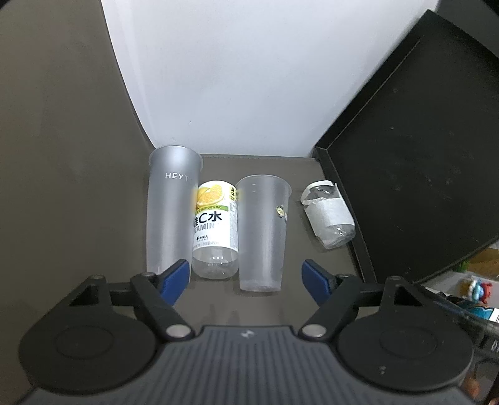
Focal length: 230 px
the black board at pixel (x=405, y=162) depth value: 31.3 centimetres
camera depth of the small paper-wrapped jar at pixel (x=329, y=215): 33.8 centimetres
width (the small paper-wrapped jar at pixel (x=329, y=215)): 6.7 centimetres
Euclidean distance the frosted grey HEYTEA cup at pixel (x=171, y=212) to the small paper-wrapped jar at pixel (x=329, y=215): 22.6 centimetres
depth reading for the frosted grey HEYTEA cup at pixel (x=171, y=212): 27.9 centimetres
